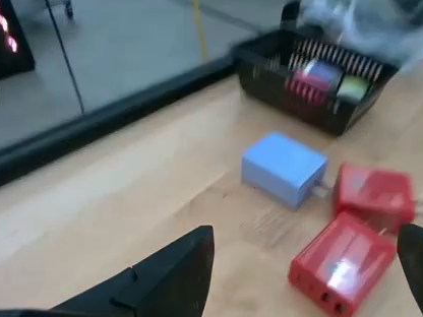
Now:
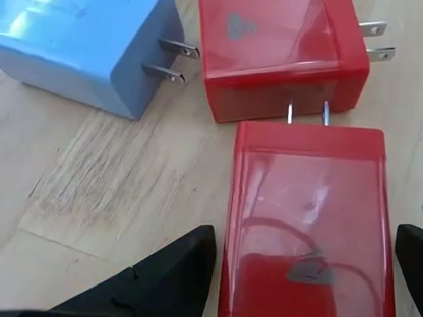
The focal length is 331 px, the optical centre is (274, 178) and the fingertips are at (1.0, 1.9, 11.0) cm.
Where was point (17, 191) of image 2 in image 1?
[234, 223]
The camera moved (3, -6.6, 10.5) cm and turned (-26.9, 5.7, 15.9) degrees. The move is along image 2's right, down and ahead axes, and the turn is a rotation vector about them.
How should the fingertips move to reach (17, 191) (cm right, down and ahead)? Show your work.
Match in image 1: (234, 223)
Lens distortion: small
Corrected for the turn = (234, 223) rotated by (26.9, -5.7, -15.9) degrees = (190, 80)
Shift in x = 190 - 17 = 173 px
Pixels from centre = 190 - 274 = -84 px
Depth = (focal length · move right - pixels from centre · move ahead) / shift = (331 · 3 - (-84) · 10.5) / 173 = (993 - (-882)) / 173 = 1875 / 173 = 10.8 cm
Right of the camera = (x - centre x) · depth / focal length = (17 - 274) · 10.8 / 331 = -8.4 cm
Down from the camera = (y - centre y) · depth / focal length = (191 - 178) · 10.8 / 331 = 0.4 cm
From the fingertips = (right, down, depth) - fingertips = (-8.4, 0.4, 10.8) - (1.0, 1.9, 11.0) = (-9.4, -1.5, -0.2) cm
Between the fingers? no
